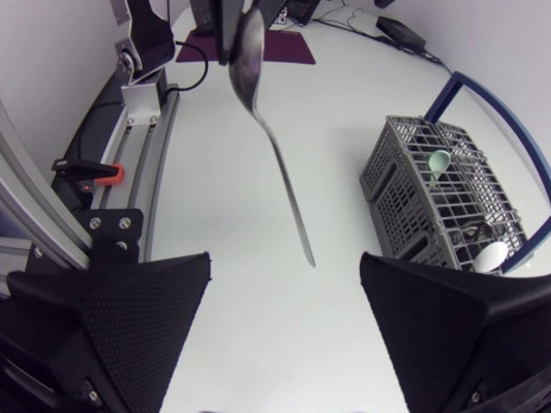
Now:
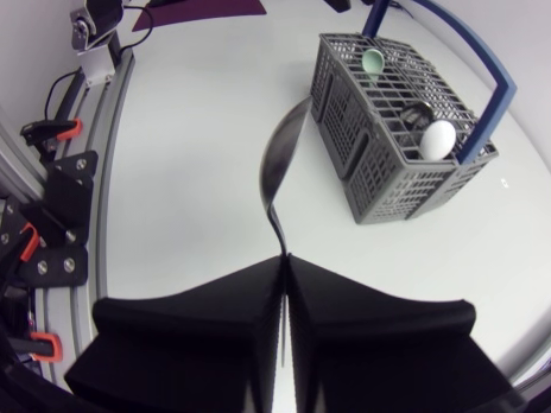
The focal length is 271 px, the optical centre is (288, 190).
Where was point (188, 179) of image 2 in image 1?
[239, 254]
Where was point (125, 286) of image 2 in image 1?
hidden
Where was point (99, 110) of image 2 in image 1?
[142, 158]
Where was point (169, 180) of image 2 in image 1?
[219, 252]
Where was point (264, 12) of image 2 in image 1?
[313, 61]
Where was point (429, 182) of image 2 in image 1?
hidden
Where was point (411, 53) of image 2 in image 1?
[466, 141]
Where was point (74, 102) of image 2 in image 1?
[113, 140]
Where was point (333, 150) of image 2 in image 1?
[383, 236]
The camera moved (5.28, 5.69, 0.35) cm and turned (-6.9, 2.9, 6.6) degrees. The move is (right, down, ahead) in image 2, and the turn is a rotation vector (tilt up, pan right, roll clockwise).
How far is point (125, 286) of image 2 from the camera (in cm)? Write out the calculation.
Match in image 1: hidden, so can't triangulate
Depth: about 22.9 cm
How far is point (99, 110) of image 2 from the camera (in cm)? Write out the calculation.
Match in image 1: (142, 158)
Lens distortion: too large to triangulate
Depth: about 30.7 cm
